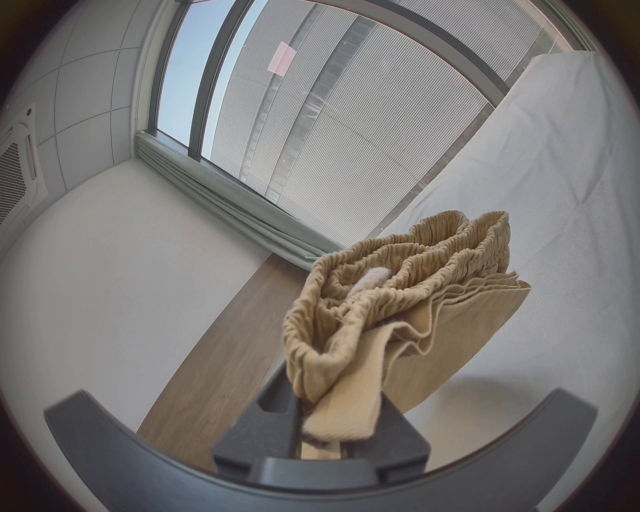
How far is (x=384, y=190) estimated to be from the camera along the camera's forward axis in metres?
0.92

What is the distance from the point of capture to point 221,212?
117.1 cm

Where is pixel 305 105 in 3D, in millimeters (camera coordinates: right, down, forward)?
(-75, -863, 793)

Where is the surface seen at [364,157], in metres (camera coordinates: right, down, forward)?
(0.253, -0.548, 0.855)

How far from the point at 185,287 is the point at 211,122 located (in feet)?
4.10

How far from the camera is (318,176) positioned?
1.01 meters

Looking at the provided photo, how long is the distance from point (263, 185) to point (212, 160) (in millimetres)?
573

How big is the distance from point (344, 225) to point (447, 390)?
1.03m

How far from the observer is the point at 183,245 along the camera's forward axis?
1003 mm

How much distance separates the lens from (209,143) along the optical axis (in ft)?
3.69

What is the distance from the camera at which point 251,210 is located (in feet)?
3.65

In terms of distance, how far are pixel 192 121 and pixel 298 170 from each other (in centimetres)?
103.3

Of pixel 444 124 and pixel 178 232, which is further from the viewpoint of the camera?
pixel 178 232

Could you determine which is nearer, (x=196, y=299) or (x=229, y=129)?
(x=196, y=299)

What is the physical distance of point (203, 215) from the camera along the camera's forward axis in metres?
1.23

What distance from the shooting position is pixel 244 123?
956 millimetres

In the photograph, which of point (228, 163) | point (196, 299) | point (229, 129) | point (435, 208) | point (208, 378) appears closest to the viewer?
point (435, 208)

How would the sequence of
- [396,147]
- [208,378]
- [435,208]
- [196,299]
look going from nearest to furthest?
1. [435,208]
2. [208,378]
3. [396,147]
4. [196,299]

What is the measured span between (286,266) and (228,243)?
480 mm

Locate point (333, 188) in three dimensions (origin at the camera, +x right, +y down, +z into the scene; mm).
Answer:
(88, -418, 1020)

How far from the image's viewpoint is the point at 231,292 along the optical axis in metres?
1.01

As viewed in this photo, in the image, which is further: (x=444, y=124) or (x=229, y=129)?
(x=229, y=129)

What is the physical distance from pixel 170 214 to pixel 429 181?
178.3 cm
